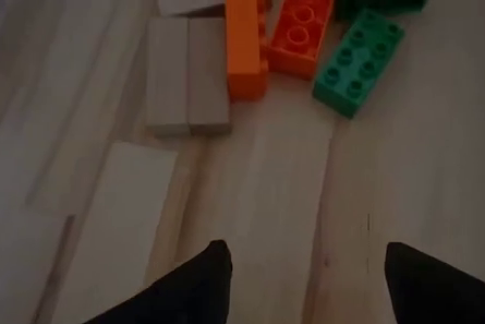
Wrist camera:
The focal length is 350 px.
Q1. Sweeping right in the camera image, does the gripper travel toward or away from the plain tan wooden block at (168, 28)?
A1. away from

Q2. A pointer held at the orange brick at (246, 20) should indicate the plain tan wooden block at (168, 28). Which way in the image does it aim horizontally, left or right?
A2. left

Q3. Could the gripper sweep through the whole right half of the photo and hit the green brick at (346, 81)?
A3. yes

Q4. A curtain drawn across the picture starting from the right side would cover which first, the green brick at (346, 81) or the orange brick at (246, 20)?
A4. the green brick

